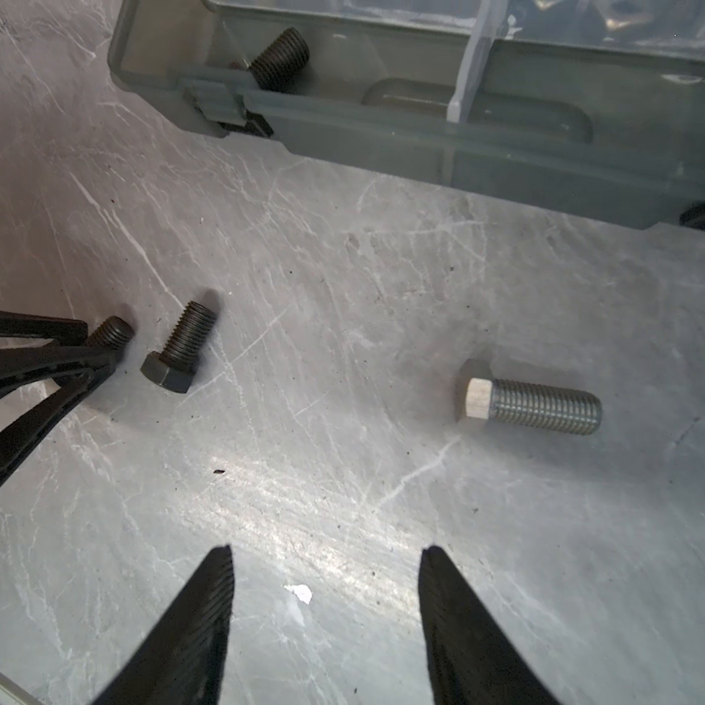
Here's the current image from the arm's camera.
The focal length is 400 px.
The dark screw at (x=171, y=365) must be brought in line with the gripper. Does it move left or right in the image?
Answer: Right
If you had to move the silver screw at (x=516, y=402) by hand to line it up with the gripper, which sideways direction in the image would you move it?
Answer: Left
